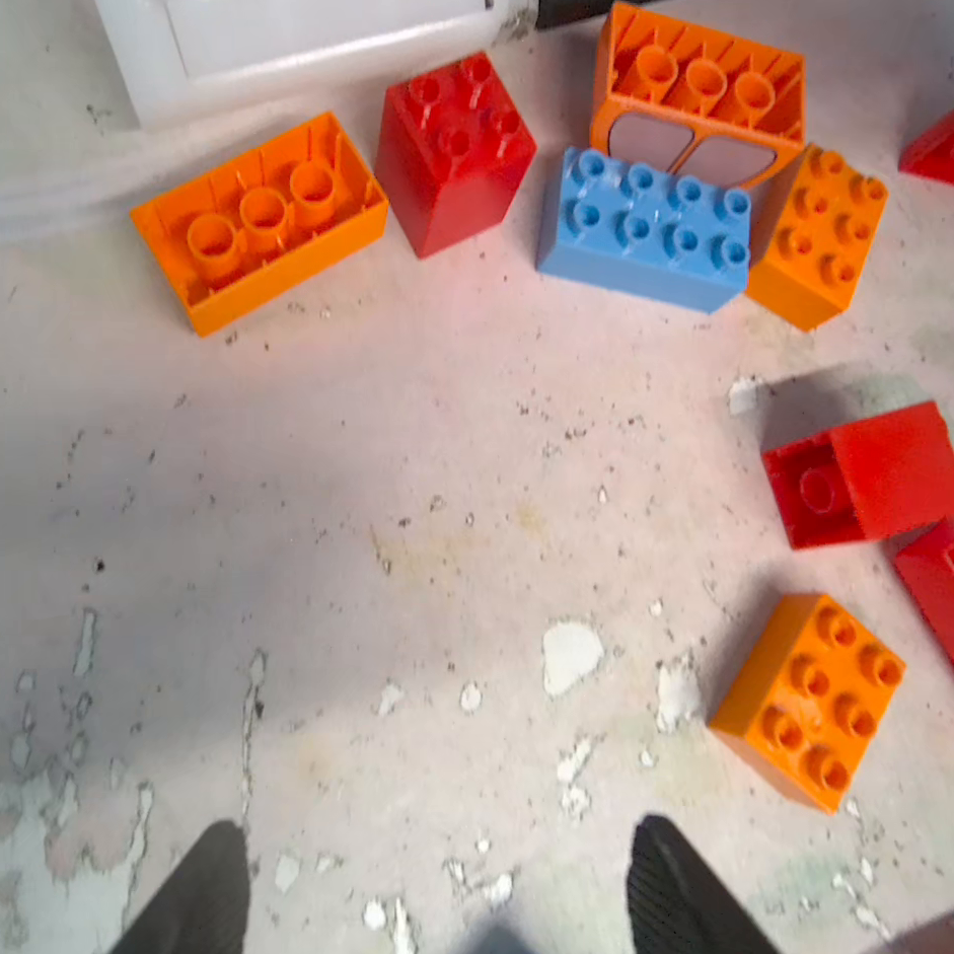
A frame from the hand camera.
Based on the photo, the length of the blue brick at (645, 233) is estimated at 6.6 centimetres.
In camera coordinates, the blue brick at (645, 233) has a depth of 21.0 centimetres.
